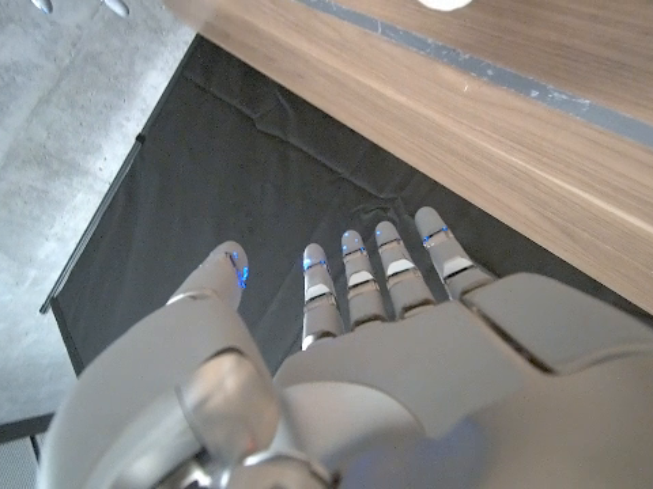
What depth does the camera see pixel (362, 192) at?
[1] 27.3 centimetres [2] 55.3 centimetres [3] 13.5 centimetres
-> 2
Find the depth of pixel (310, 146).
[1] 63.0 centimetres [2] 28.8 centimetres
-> 1
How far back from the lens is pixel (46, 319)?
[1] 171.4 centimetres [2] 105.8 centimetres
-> 2
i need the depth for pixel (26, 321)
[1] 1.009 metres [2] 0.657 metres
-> 1
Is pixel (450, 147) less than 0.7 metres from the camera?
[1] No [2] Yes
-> 2
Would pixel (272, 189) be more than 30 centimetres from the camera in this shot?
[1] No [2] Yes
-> 2
